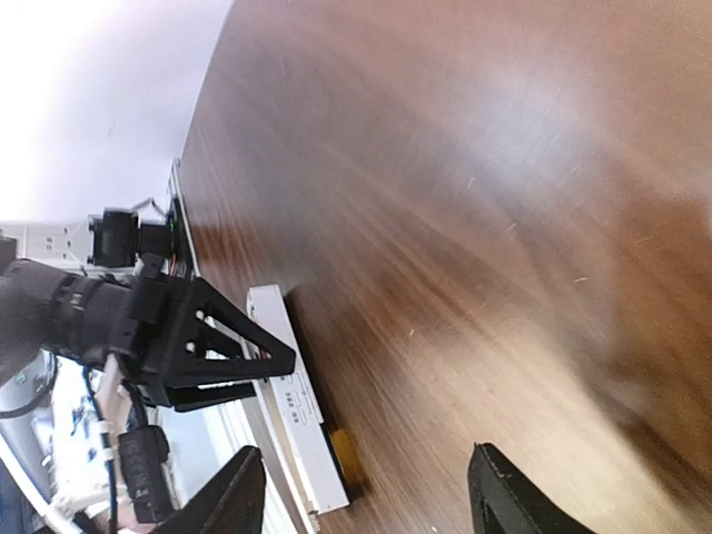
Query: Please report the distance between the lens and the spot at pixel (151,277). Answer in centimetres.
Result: 18.5 centimetres
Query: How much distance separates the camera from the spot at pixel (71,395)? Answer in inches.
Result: 103.3 inches
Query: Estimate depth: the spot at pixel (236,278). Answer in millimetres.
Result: 345 millimetres
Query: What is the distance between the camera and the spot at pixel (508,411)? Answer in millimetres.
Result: 129 millimetres
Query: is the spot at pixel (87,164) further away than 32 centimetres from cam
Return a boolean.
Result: true
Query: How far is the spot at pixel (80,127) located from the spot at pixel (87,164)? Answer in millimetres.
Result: 79 millimetres
